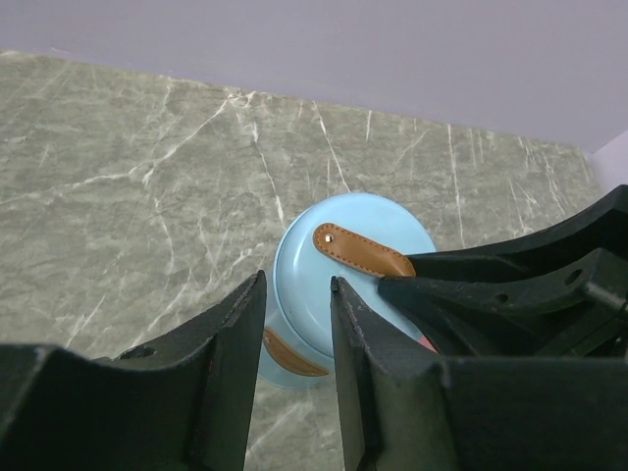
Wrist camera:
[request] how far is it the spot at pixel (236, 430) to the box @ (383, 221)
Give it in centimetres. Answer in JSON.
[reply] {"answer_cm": 16.7}
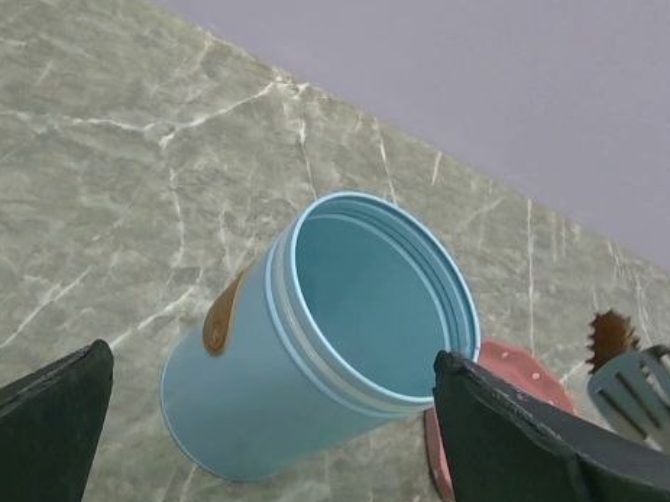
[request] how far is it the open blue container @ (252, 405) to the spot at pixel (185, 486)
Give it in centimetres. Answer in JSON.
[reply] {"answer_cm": 8.9}
